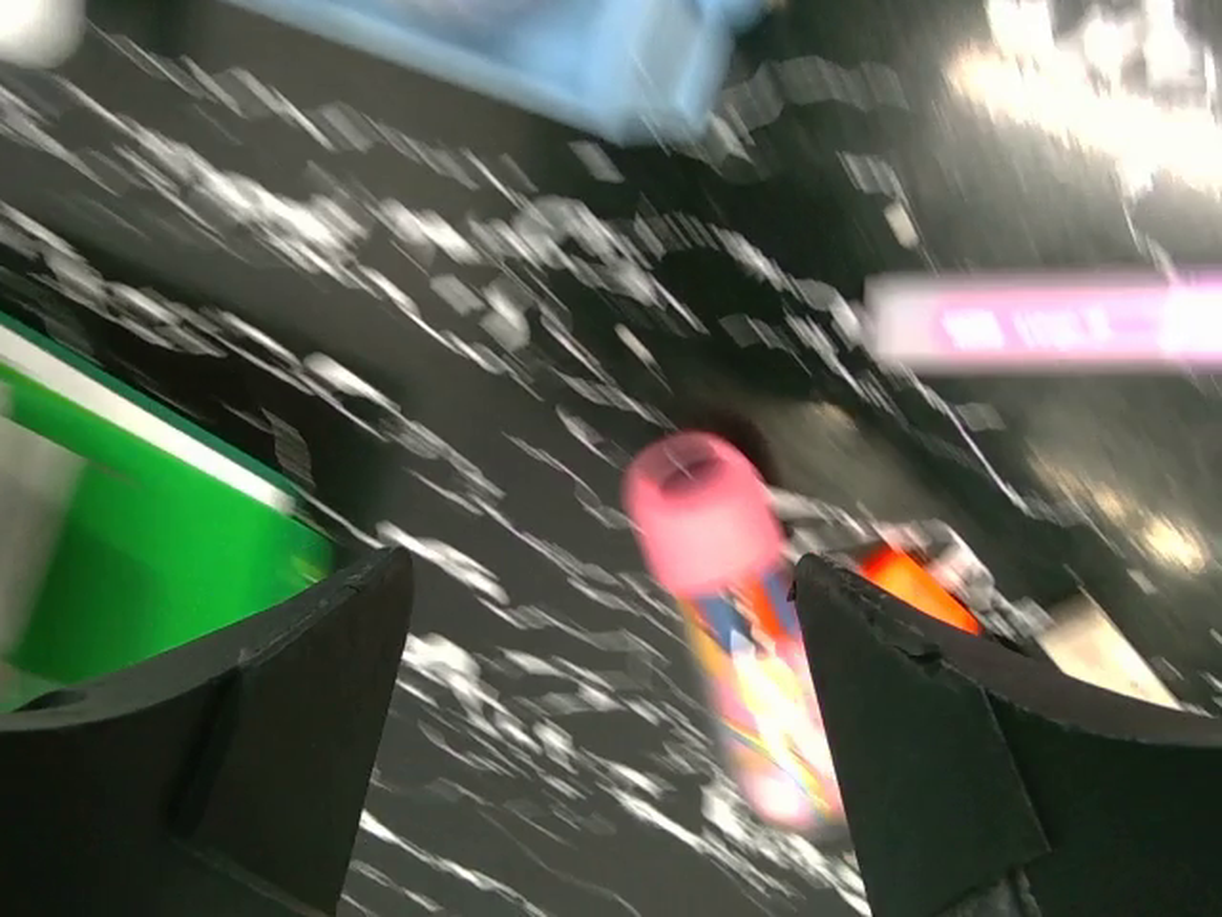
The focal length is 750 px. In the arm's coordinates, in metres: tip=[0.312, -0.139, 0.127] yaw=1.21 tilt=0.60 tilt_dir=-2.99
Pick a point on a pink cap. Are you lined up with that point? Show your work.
Pink cap: at (697, 505)
Spot straight below the gripper: (716, 413)
Gap right in the picture ≈ 0.003 m
Gap up in the picture ≈ -0.018 m
Picture right, in the arm's axes = (cos(yaw), sin(yaw)) = (cos(1.21), sin(1.21)) = (0.353, 0.936)
Picture up, in the arm's axes = (-sin(yaw), cos(yaw)) = (-0.936, 0.353)
Move = gap right × picture right + gap up × picture up = 0.003 × (0.353, 0.936) + (-0.018) × (-0.936, 0.353) = (0.018, -0.004) m
New position = tip + move = (0.312, -0.139) + (0.018, -0.004) = (0.330, -0.143) m
Distance to move = √(0.018² + (-0.004)²) = 0.018 m
Lined up (within 0.02 m)? 0.018 < 0.02, so yes
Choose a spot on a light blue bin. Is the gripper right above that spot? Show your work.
Light blue bin: at (631, 71)
Spot straight below the gripper: (716, 413)
Gap right in the picture ≈ -0.012 m
Gap up in the picture ≈ 0.095 m
Picture right, in the arm's axes = (cos(yaw), sin(yaw)) = (cos(1.21), sin(1.21)) = (0.353, 0.936)
Picture up, in the arm's axes = (-sin(yaw), cos(yaw)) = (-0.936, 0.353)
Move = gap right × picture right + gap up × picture up = -0.012 × (0.353, 0.936) + 0.095 × (-0.936, 0.353) = (-0.093, 0.022) m
New position = tip + move = (0.312, -0.139) + (-0.093, 0.022) = (0.219, -0.117) m
Distance to move = √((-0.093)² + 0.022²) = 0.096 m
Lined up (within 0.02 m)? 0.096 ≥ 0.02, so no
